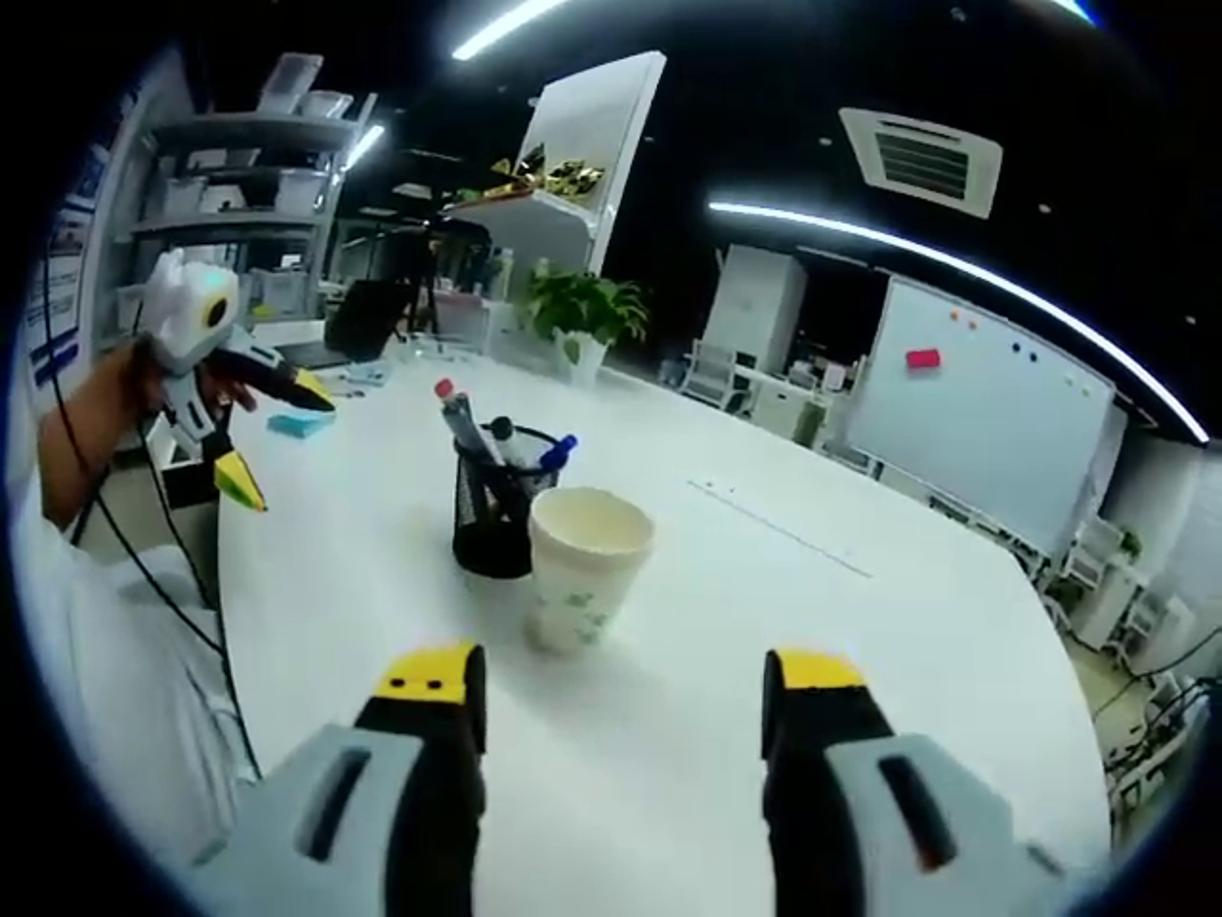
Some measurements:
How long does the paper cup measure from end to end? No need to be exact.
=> Tip to tip, the paper cup measures about 4 in.
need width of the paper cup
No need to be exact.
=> The estimated width of the paper cup is 2 in.
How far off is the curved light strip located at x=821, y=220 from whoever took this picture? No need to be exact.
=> The distance from the camera to the curved light strip located at x=821, y=220 is 126 in.
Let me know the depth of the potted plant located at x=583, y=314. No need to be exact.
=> The distance from the camera to the potted plant located at x=583, y=314 is 38 in.
